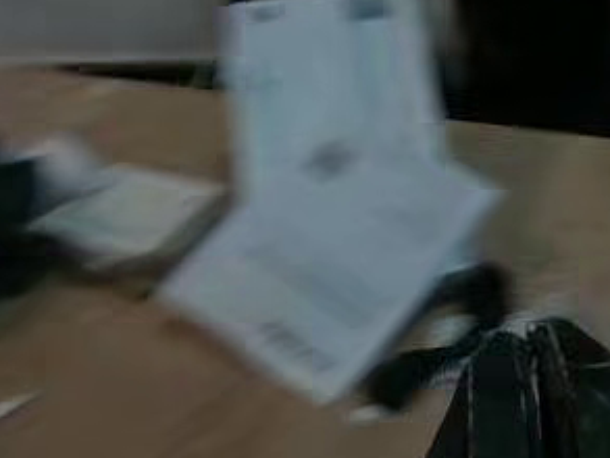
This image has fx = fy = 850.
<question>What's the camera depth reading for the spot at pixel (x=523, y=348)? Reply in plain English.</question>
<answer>The camera is 9.7 cm from the spot at pixel (x=523, y=348).</answer>
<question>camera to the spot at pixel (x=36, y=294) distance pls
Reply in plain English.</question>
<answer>About 40.9 cm.</answer>
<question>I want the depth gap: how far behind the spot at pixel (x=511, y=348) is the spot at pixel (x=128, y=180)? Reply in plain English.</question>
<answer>Around 36.7 cm deeper.</answer>
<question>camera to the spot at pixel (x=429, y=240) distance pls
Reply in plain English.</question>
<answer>The depth is 37.6 cm.</answer>
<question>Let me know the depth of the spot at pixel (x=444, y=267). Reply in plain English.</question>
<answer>Approximately 37.1 cm.</answer>
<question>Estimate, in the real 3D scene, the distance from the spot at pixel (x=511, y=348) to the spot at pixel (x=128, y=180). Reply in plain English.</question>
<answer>Around 38.5 cm.</answer>
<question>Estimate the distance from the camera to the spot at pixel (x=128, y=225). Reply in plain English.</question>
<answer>I'd say 42.7 cm.</answer>
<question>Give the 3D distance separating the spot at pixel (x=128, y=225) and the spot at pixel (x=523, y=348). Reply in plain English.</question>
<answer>I get 34.8 cm.</answer>
